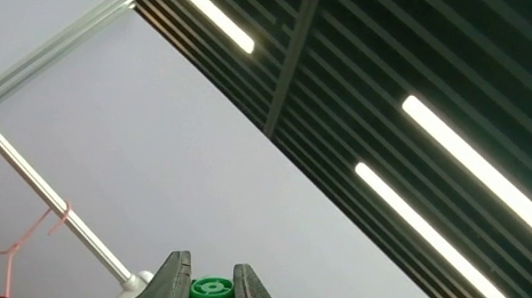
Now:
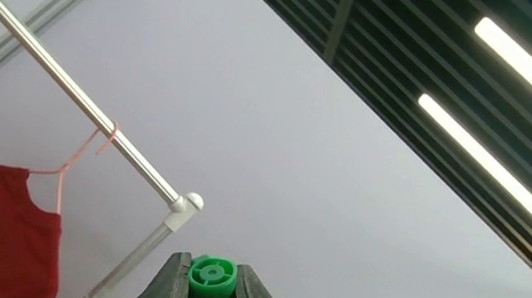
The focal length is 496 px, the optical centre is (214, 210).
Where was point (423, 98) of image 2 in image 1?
[360, 167]
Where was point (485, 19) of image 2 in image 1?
[411, 97]
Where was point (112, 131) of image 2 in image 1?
[65, 211]
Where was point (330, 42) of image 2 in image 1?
[271, 114]
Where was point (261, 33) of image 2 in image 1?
[209, 113]
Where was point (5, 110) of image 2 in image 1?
out of view
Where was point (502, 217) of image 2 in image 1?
[438, 279]
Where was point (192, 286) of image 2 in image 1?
on the gripper
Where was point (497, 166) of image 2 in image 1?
[430, 230]
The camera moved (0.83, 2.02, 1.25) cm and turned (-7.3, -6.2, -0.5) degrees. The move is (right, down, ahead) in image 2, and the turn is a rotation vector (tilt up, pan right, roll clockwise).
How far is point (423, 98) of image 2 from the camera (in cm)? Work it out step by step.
In image 1: (360, 167)
Lens distortion: small
With the camera's turn undone = (360, 167) rotated by (7.3, 6.2, 0.5) degrees = (425, 101)
Shift in y = 101 − 98 = 3 px, too small to triangulate
Estimated depth ≈ 281.5 cm
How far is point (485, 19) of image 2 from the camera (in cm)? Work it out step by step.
In image 1: (411, 97)
Lens distortion: small
With the camera's turn undone = (411, 97) rotated by (7.3, 6.2, 0.5) degrees = (487, 22)
Shift in y = 22 − 19 = 3 px, too small to triangulate
Estimated depth ≈ 201.2 cm
